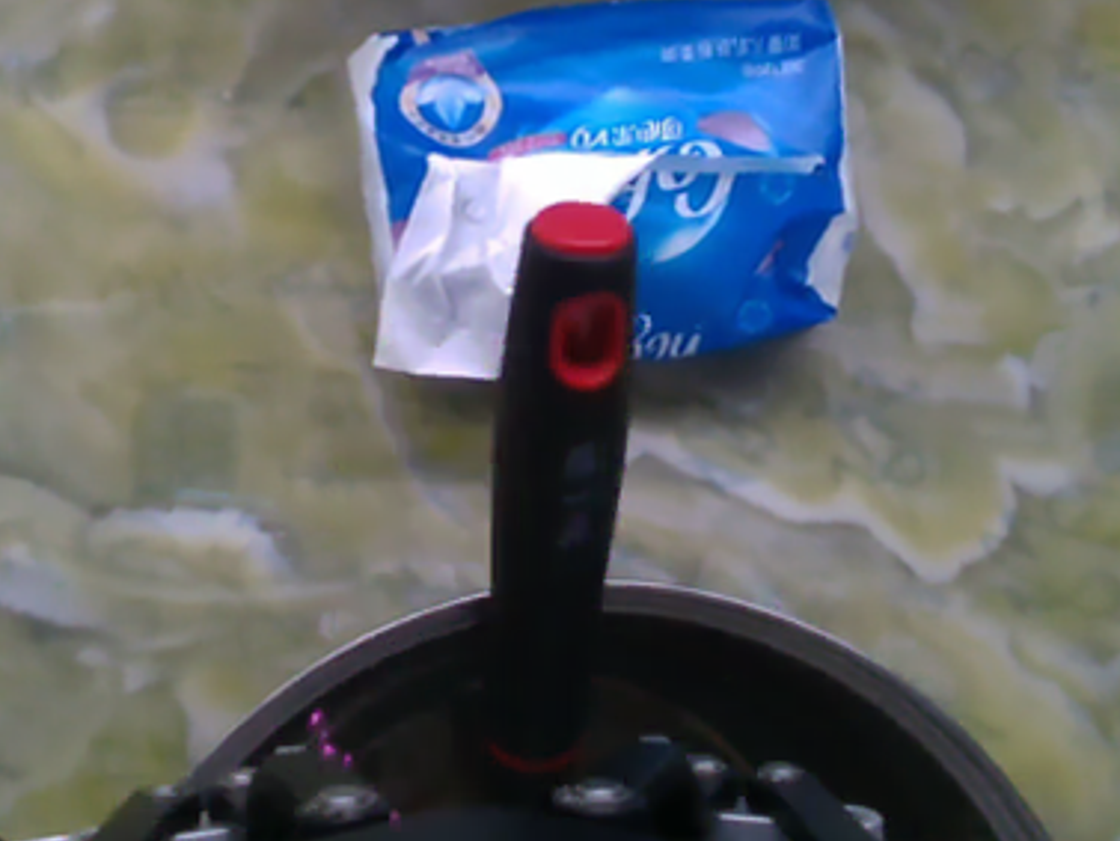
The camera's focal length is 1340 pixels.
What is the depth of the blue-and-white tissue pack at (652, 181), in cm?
39.2
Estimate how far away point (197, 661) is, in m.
0.42
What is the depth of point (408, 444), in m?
0.43
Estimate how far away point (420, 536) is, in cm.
42.6
